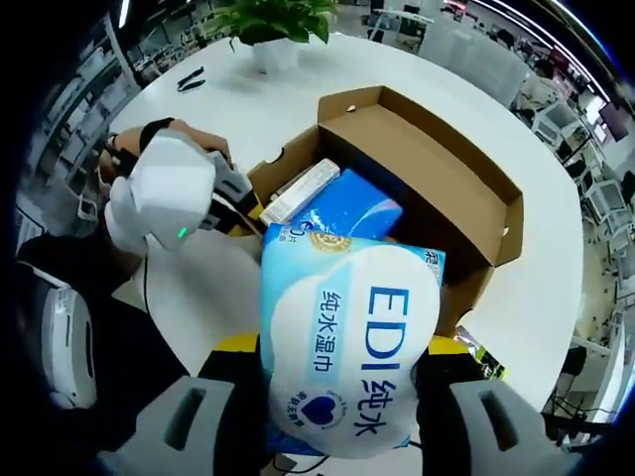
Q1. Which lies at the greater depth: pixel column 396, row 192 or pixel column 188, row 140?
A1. Pixel column 396, row 192.

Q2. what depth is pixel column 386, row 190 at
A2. About 0.251m.

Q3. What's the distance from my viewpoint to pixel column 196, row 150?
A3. About 0.116m.

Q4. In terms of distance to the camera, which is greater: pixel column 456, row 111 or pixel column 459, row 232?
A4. Pixel column 456, row 111.

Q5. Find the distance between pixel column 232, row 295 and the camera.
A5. About 0.270m.

